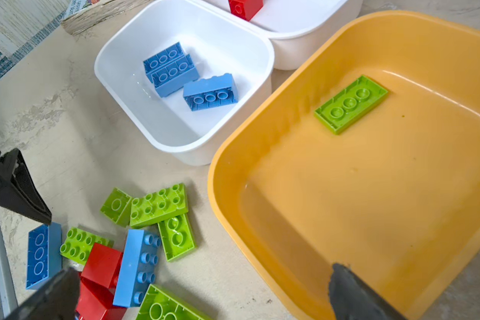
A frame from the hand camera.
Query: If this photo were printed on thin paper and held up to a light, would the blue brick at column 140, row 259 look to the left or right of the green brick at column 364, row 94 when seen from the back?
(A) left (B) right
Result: B
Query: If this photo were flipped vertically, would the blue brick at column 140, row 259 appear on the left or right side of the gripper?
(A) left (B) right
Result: A
